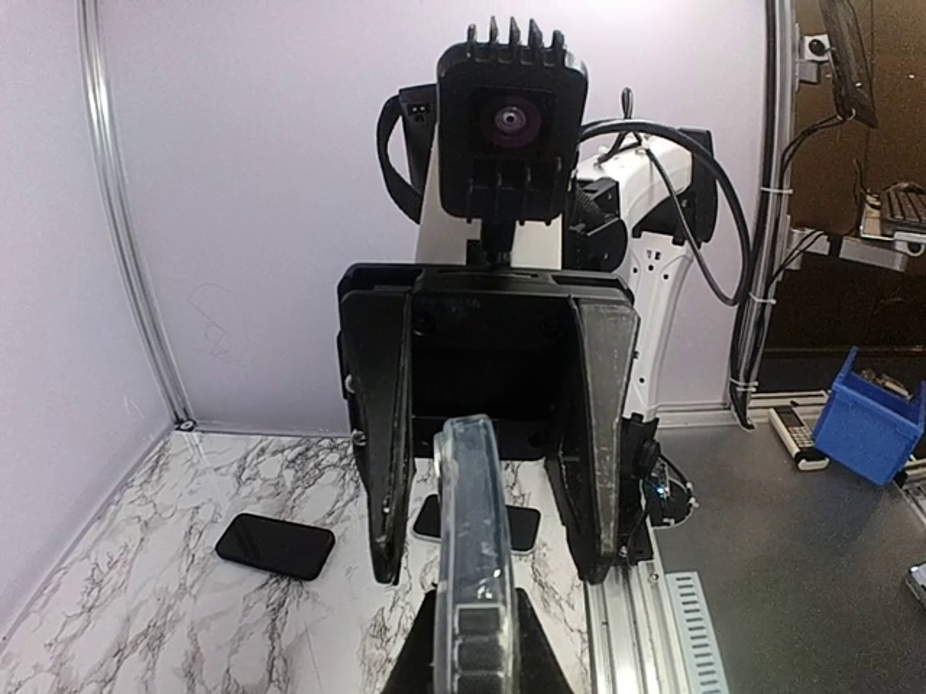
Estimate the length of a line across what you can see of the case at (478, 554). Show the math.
Actual span ≈ 1.1 cm
Edge pixels: (440, 554), (510, 554)
Span in pixels = 510 - 440 = 70 px
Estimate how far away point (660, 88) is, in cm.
54.0
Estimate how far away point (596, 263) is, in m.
0.27
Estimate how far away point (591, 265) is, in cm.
26.3
